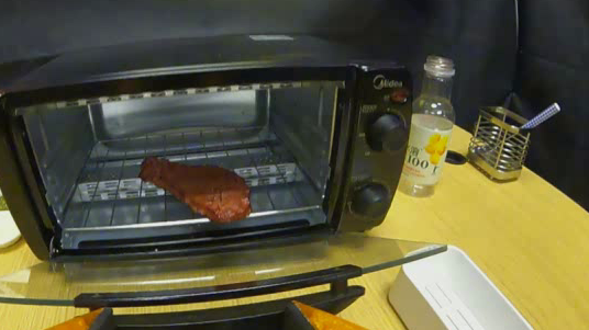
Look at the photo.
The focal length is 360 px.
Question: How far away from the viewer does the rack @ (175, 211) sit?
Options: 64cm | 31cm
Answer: 31cm

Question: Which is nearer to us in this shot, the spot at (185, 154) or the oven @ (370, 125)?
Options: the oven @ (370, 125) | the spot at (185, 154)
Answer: the oven @ (370, 125)

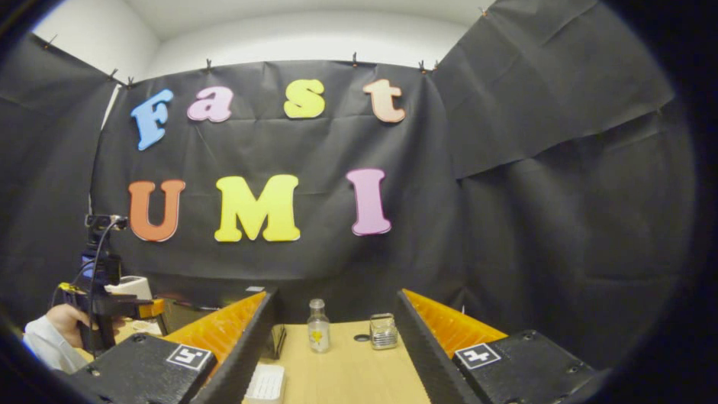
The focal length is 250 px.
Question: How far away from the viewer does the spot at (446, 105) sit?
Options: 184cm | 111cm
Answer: 111cm

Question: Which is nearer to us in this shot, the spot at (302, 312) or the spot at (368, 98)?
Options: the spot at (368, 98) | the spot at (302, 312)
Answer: the spot at (302, 312)

